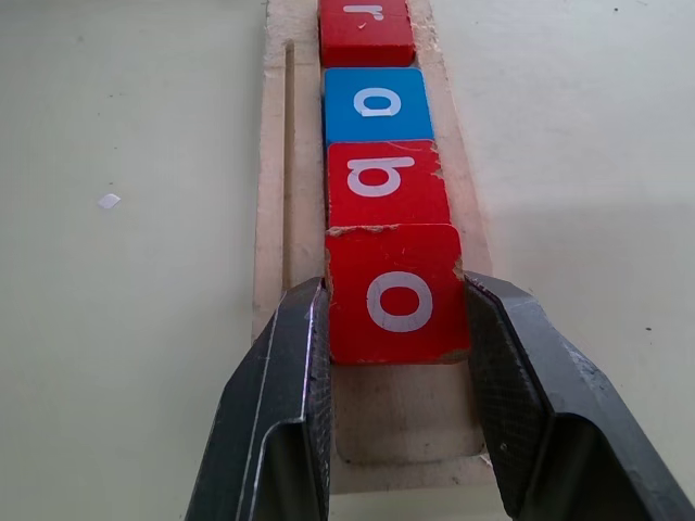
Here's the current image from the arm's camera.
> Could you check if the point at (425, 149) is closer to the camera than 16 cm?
yes
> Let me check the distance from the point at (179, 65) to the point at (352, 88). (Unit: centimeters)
6.1 cm
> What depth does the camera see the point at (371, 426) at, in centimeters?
9.2 cm
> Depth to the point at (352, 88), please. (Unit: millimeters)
128 mm
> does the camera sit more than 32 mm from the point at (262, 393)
yes
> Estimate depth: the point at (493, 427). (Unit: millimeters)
75 mm
